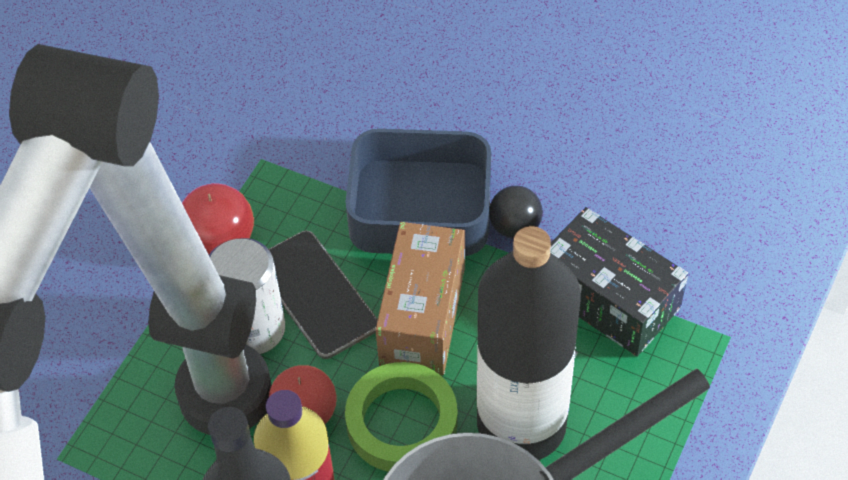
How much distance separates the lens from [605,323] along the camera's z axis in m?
1.534

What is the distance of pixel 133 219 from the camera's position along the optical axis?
1146 millimetres

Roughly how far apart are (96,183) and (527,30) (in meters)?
0.811

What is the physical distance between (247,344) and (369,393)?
0.441 feet

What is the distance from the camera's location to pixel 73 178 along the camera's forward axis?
1031mm

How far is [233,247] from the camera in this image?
1477 millimetres

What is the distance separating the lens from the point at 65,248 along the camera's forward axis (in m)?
1.632

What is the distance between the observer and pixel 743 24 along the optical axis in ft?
5.874

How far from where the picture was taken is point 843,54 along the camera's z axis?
69.29 inches

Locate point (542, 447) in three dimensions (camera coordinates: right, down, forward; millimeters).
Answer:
(113, 198, 1454)

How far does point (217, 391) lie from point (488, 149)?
15.57 inches

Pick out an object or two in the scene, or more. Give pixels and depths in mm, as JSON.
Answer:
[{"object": "phone", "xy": [320, 296], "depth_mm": 1578}, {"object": "ball", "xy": [515, 210], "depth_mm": 1580}]

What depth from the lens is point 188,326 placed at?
53.22 inches

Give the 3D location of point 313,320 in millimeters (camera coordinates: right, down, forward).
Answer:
(-113, 82, 1561)

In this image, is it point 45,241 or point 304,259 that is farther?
point 304,259

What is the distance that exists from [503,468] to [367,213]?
0.356 m

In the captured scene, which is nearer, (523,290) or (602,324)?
(523,290)

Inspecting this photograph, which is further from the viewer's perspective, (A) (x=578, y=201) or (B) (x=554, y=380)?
(A) (x=578, y=201)
